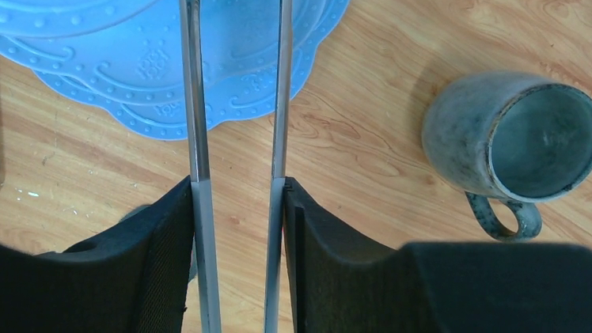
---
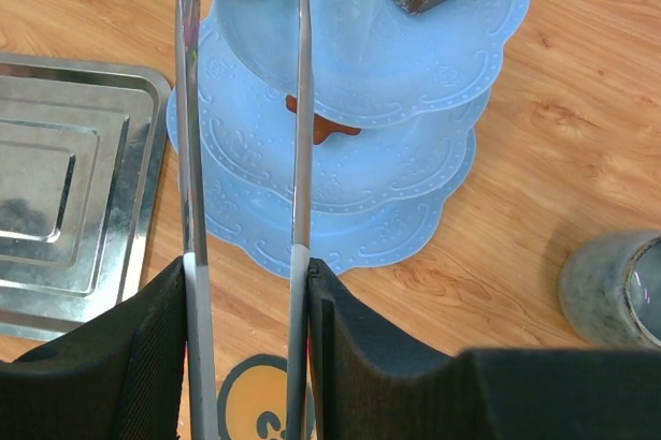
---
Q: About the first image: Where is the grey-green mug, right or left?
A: right
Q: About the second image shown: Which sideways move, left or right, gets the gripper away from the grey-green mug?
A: left
